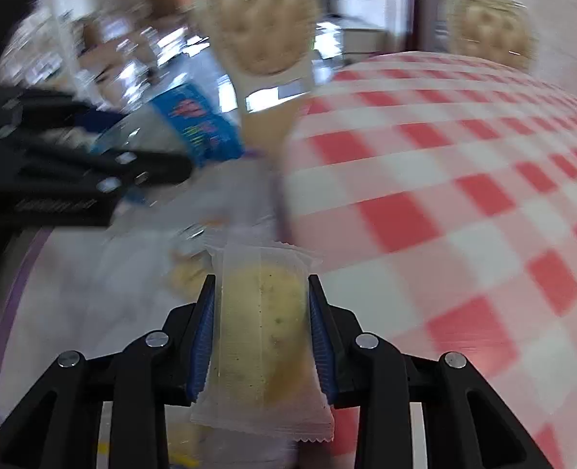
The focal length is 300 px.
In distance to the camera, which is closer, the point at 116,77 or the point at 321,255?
the point at 321,255

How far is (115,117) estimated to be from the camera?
6.43 inches

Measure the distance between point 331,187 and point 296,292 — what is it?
0.149 m

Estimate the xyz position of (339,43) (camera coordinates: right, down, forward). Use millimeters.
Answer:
(570, -1931, 2573)

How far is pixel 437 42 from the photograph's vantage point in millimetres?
2163

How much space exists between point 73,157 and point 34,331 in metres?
0.220

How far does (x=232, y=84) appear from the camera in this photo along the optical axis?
36.26 inches

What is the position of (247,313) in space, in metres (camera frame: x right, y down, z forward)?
(-0.016, 0.032, 0.115)

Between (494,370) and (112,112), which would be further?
(112,112)

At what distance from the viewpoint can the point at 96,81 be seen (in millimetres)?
1626

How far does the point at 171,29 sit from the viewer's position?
3037mm

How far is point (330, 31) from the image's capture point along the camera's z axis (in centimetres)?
265.3

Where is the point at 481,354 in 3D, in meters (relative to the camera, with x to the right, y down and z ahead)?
(0.123, 0.077, 0.148)

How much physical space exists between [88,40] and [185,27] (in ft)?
4.930

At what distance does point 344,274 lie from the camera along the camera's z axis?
195mm

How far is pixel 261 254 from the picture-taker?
13.8cm

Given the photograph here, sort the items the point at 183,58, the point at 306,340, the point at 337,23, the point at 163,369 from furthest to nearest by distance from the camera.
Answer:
the point at 183,58 > the point at 337,23 > the point at 306,340 > the point at 163,369

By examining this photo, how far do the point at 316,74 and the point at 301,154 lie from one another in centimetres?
103.2

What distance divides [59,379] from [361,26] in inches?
139.80

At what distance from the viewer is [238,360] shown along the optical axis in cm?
11.0

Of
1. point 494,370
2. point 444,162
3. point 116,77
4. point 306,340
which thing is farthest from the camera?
point 116,77

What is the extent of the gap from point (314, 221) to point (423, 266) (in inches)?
3.53

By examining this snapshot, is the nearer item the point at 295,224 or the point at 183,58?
the point at 295,224
